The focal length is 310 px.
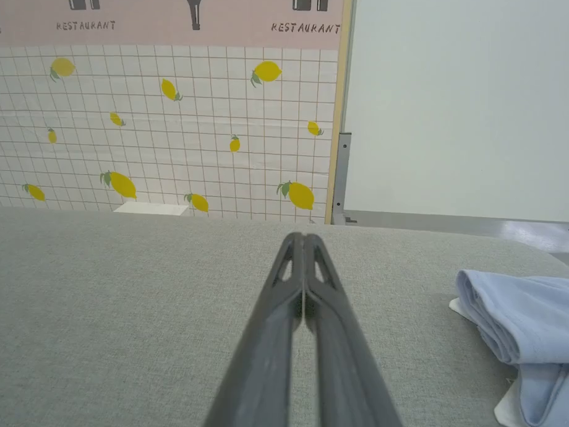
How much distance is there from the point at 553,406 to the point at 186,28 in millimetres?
968

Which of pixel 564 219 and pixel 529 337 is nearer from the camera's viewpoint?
pixel 529 337

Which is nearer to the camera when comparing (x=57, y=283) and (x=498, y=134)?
(x=57, y=283)

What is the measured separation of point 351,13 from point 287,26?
0.179 meters

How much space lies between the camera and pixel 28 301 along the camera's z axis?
292mm

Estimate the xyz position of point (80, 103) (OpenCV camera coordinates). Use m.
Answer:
(-0.614, -0.330, 0.918)

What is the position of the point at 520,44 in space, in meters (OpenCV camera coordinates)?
(0.724, -0.520, 0.893)

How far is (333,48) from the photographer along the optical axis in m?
0.792

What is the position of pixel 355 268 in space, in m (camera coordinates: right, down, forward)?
(0.084, 0.064, 0.355)

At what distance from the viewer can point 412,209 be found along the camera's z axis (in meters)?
1.156

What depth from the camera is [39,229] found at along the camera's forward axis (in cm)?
42.7

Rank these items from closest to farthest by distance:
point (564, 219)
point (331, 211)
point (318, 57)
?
point (318, 57) → point (331, 211) → point (564, 219)

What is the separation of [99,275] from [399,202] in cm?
104.2

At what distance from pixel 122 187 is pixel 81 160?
0.151m

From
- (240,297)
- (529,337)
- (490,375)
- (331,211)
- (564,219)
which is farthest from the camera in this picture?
(564,219)

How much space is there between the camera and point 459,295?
0.967ft

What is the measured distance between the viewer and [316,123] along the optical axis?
87.6cm

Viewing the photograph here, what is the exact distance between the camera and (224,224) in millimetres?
458

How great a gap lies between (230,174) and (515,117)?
0.961m

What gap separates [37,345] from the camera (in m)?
0.247

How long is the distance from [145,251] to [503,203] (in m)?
1.240

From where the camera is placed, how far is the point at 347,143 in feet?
3.165

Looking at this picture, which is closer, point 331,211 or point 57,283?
point 57,283
